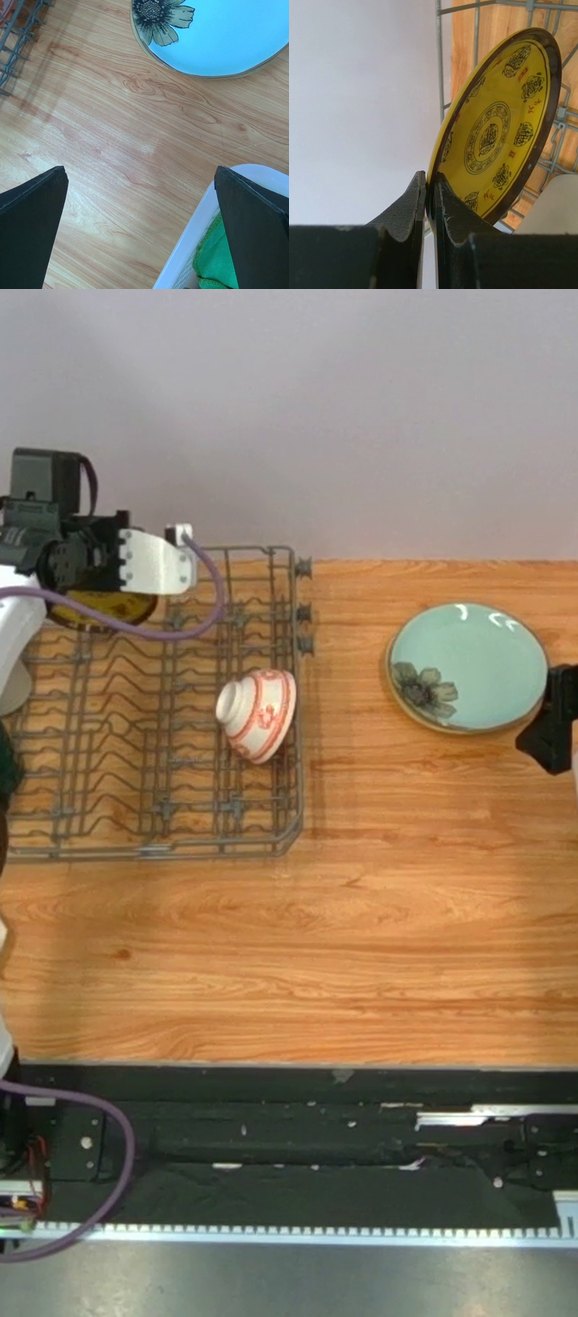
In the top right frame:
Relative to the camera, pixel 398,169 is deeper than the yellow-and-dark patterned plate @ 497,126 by 240 millimeters.
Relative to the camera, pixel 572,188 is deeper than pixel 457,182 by 111 millimeters.
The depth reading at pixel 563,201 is 275 millimeters.
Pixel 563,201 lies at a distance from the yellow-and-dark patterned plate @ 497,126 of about 147 millimeters.
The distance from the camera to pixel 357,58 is 294 millimeters.
